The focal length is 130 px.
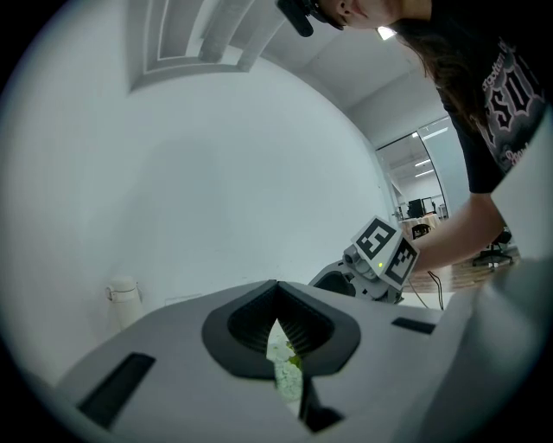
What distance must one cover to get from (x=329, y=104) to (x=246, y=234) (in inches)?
64.36

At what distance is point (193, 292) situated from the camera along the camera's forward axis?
264 mm

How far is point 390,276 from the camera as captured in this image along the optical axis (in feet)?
0.405

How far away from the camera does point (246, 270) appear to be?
0.350 m

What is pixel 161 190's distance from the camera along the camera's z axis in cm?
25.9

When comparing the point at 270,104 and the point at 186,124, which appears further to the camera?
the point at 270,104

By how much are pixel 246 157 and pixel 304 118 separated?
56.6 centimetres

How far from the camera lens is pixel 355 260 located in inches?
7.14

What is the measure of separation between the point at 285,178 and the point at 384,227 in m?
0.387

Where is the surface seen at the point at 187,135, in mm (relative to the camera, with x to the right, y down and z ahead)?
(-271, -258, 310)

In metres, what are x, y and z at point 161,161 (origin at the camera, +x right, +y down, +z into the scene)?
(-0.310, -0.157, 0.263)

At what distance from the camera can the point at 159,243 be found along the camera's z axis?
0.798 ft

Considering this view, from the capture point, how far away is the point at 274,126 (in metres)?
0.512

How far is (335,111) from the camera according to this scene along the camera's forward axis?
3.713ft

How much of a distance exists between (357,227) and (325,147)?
539 mm

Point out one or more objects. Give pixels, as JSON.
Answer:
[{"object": "flowers", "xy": [284, 368]}]

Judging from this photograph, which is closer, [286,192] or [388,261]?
[388,261]

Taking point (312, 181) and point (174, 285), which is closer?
point (174, 285)
